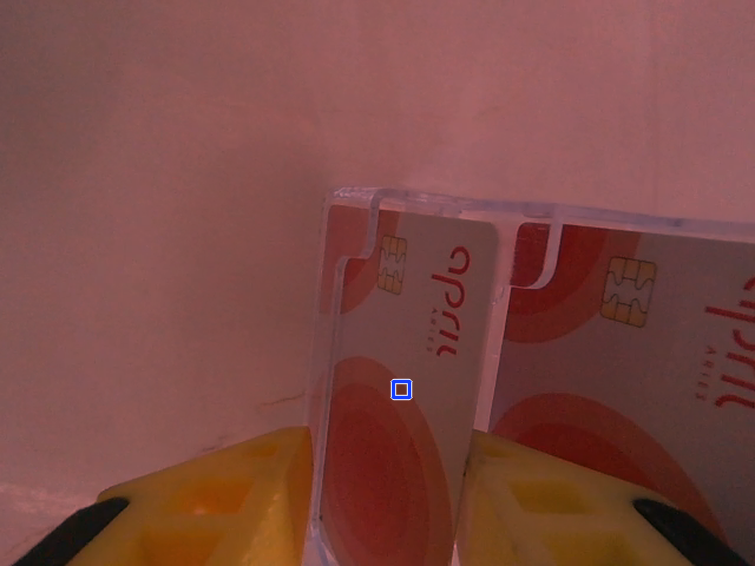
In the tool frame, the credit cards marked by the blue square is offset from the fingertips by 0.4 cm right, 1.2 cm up and 0.3 cm forward.
